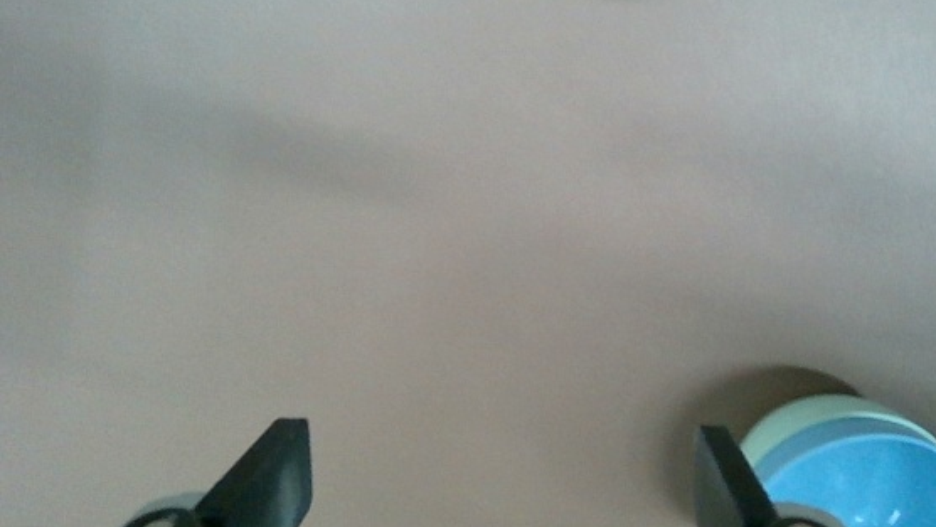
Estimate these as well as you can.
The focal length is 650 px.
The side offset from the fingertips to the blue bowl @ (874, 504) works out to 22.0 cm right.
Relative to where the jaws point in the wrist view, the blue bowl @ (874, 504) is 14.4 cm down.
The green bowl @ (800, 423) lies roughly 26.4 cm from the fingertips.
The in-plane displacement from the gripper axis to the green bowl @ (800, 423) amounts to 15.6 cm right and 7.5 cm down.
